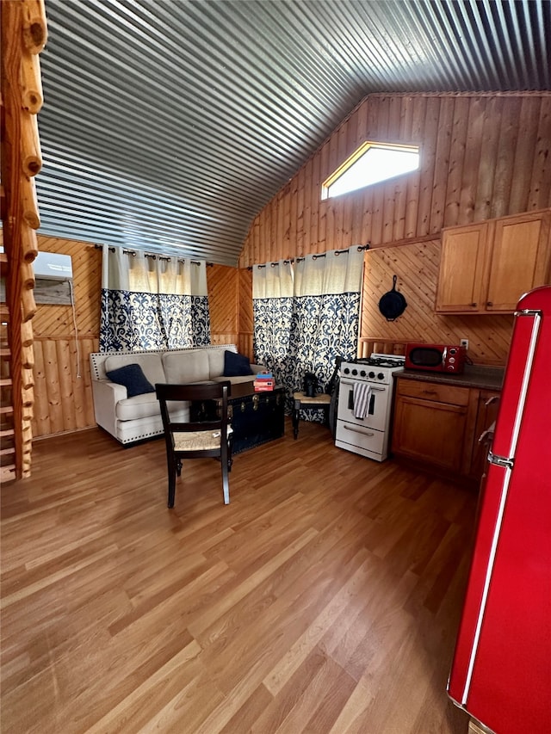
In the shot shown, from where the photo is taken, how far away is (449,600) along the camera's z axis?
1545mm

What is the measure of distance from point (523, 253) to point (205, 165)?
3402 mm

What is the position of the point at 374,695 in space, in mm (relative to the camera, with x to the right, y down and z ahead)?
(377, 1257, 1136)

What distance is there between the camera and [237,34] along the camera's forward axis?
236cm

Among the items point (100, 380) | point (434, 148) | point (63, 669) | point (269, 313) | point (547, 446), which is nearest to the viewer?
point (547, 446)

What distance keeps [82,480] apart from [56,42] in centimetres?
338

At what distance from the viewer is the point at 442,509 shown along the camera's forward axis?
2.29 meters

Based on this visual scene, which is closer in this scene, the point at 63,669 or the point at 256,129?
the point at 63,669

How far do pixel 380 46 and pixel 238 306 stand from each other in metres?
3.71

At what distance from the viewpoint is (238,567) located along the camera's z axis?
172 cm

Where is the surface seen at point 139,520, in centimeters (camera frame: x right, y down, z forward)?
(-97, 109, 212)

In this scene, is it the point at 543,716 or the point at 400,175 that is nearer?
the point at 543,716

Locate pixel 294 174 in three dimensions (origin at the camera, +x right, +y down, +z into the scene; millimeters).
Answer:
(267, -2786, 4293)

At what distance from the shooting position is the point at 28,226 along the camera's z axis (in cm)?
123

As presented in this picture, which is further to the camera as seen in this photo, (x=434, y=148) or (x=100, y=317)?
(x=100, y=317)

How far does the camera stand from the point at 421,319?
129 inches

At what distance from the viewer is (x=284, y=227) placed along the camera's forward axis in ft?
14.8

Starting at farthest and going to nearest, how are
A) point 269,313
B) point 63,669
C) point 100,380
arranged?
point 269,313, point 100,380, point 63,669

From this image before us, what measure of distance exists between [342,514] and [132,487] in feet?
5.74

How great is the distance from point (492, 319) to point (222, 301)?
3.96 metres

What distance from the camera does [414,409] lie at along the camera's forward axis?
9.35 feet

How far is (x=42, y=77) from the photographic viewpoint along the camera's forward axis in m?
2.28

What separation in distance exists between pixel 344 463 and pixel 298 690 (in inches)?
77.7
